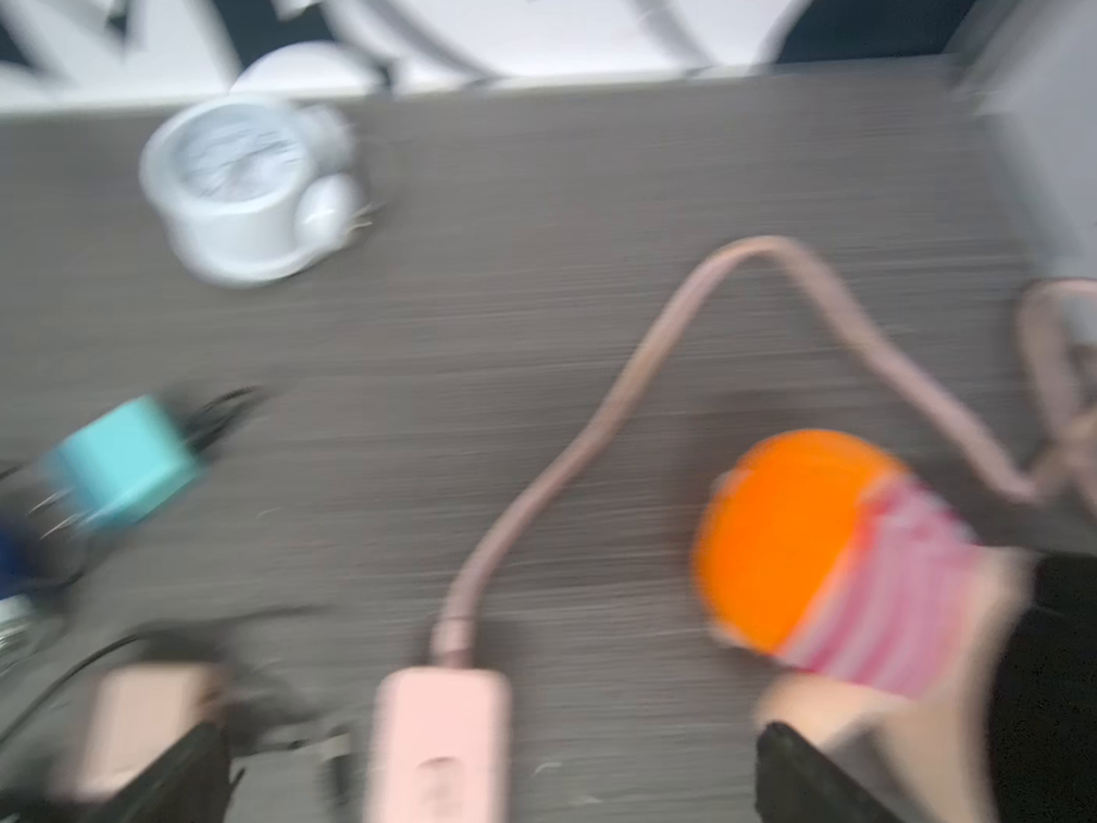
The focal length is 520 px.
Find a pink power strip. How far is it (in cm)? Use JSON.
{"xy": [440, 764], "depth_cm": 18.9}
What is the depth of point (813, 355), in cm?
27.8
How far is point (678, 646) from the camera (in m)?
0.226
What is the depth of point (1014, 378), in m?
0.269
